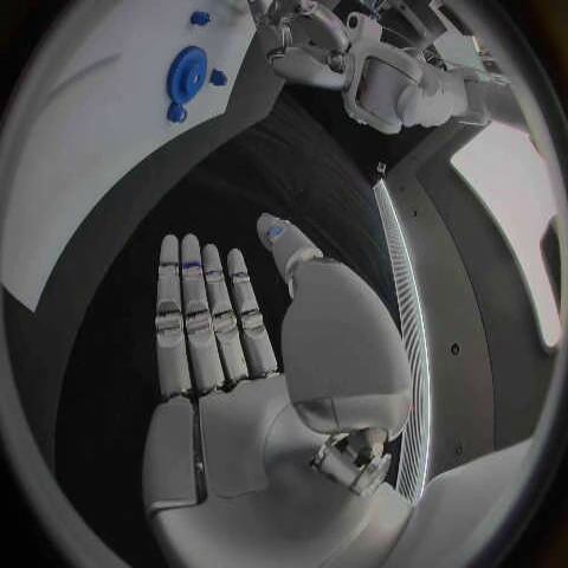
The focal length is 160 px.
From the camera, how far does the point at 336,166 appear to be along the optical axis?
1.610 meters

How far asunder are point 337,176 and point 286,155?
0.694m

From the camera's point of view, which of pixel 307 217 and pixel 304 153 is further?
pixel 304 153

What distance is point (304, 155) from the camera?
126.0 centimetres

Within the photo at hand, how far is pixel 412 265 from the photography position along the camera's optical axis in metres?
1.369

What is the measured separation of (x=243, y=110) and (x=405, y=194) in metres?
2.323

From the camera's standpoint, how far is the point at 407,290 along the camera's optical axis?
1.334 meters

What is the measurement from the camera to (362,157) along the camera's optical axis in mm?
2164

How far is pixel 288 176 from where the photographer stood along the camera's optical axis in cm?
100.1

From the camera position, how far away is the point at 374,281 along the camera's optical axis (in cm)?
117.5

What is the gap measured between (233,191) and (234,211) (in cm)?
10.9

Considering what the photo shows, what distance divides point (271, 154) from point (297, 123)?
3.242 feet

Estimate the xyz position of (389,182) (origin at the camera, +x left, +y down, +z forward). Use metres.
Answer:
(-1.767, -1.309, 1.989)

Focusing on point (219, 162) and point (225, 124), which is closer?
point (225, 124)

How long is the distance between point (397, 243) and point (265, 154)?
1676mm

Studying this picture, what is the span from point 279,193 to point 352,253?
62.7 cm

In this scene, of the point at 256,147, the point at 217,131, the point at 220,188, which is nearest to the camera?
the point at 217,131

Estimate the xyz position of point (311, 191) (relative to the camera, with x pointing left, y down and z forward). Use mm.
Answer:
(-240, -557, 1091)

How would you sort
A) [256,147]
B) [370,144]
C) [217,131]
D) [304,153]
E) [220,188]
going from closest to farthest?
[217,131]
[220,188]
[256,147]
[304,153]
[370,144]

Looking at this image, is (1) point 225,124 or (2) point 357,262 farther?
(2) point 357,262

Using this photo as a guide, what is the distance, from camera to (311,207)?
1.017m

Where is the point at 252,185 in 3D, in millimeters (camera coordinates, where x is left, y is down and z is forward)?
(147, -438, 803)

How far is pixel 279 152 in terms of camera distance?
106.7cm
